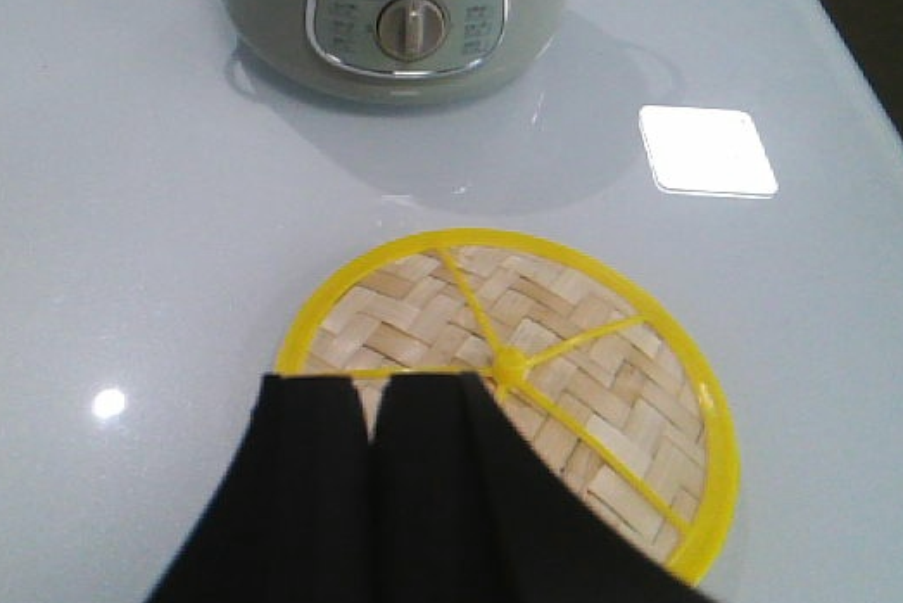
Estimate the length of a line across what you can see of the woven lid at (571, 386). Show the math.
Actual size ≈ 21.8 cm
Opposite edges: (338, 270), (740, 470)
Apparent size = √((740 - 338)² + (470 - 270)²) = 449 px
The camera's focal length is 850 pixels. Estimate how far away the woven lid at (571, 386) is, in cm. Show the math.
Depth = focal length · actual size / apparent size = 850 · 21.8 / 449 = 41.3 cm
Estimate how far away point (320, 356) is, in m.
0.42
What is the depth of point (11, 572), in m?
0.37
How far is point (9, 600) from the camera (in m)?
0.36
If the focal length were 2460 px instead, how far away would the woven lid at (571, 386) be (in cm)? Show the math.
Depth = focal length · actual size / apparent size = 2460 · 21.8 / 449 = 119.4 cm
